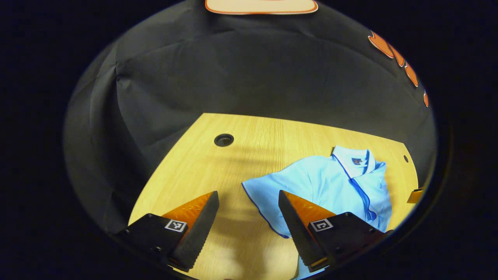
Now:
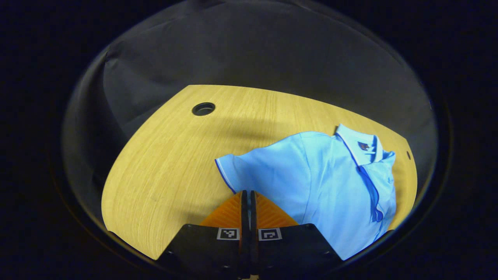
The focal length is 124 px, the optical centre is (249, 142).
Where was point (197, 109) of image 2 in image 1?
[218, 139]
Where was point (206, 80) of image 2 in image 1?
[221, 111]
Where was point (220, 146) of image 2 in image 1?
[244, 172]
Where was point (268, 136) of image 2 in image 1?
[279, 162]
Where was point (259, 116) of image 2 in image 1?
[270, 145]
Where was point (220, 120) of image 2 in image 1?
[240, 150]
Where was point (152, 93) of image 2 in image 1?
[170, 120]
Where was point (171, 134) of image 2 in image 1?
[200, 162]
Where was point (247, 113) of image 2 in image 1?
[261, 143]
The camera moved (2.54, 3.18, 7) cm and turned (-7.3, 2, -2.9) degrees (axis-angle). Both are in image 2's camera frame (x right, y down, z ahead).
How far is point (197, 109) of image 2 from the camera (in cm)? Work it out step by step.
In image 1: (218, 139)
Lens distortion: too large to triangulate
Depth: about 26.3 cm
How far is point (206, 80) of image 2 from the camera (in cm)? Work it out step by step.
In image 1: (221, 111)
Lens distortion: too large to triangulate
Depth: about 30.4 cm
